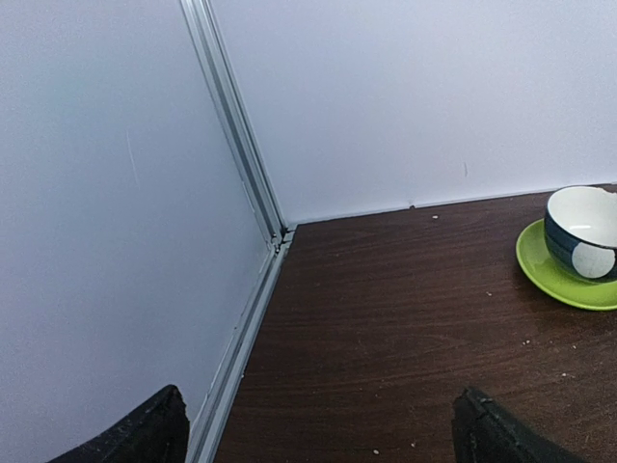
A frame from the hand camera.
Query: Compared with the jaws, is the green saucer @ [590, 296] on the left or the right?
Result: right
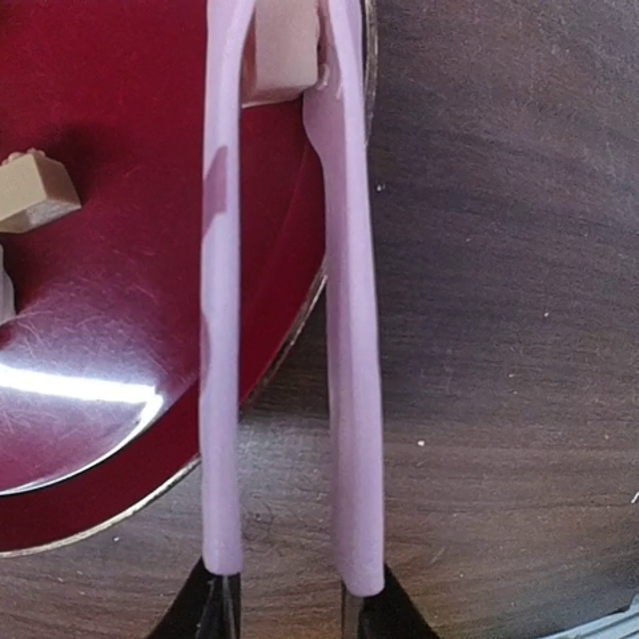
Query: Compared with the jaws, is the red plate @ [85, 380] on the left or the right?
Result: left
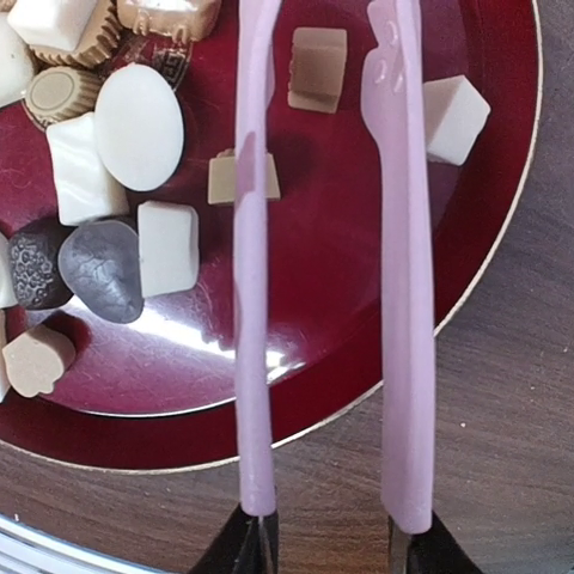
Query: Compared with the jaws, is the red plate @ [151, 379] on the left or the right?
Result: left
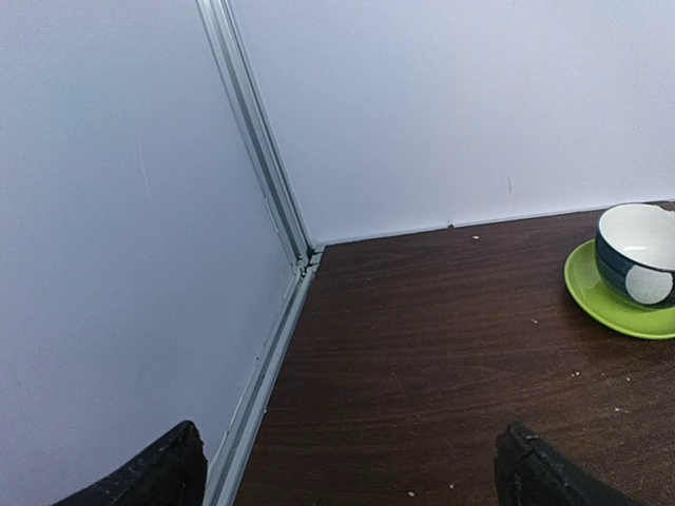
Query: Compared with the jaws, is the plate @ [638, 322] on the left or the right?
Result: right
